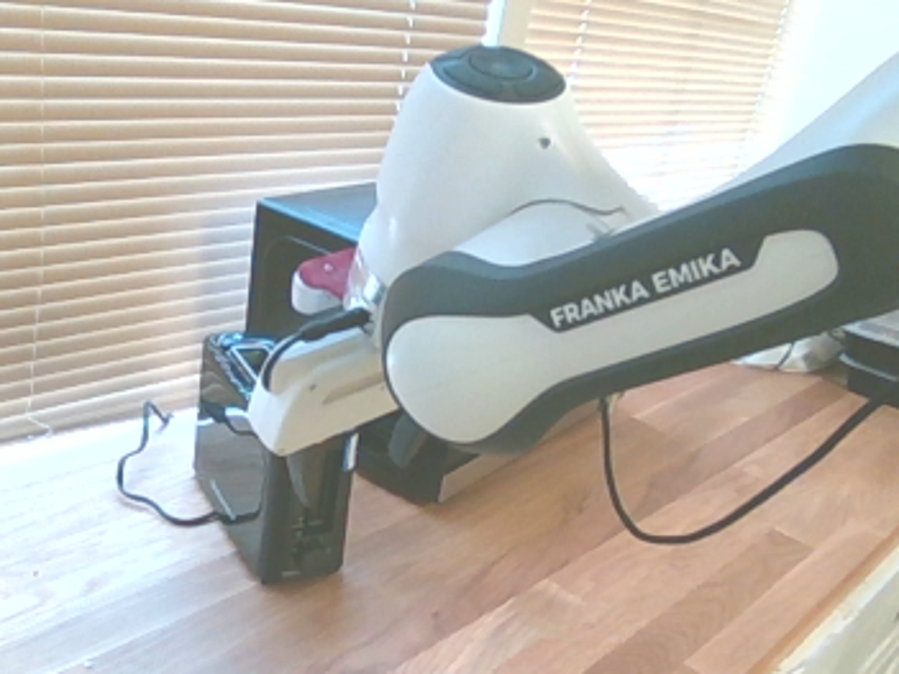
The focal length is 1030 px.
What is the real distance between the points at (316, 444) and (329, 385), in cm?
7.2
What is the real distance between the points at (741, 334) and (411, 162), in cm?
21.1
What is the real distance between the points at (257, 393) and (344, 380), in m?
0.053
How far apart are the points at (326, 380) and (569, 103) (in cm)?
20.9
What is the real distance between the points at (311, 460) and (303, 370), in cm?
10.7
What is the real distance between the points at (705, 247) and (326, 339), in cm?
27.4
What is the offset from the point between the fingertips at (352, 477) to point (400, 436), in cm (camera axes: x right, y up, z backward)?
3.6, 3.0, -0.5
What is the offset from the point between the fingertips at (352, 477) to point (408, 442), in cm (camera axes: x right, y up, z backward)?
4.2, 2.7, 0.1
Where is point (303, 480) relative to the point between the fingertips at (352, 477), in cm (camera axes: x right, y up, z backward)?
-3.1, 0.2, 5.3
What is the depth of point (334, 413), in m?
0.641
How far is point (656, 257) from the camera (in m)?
0.391
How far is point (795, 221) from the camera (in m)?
0.360
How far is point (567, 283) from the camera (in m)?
0.416
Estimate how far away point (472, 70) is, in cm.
50.9
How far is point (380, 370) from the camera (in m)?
0.640
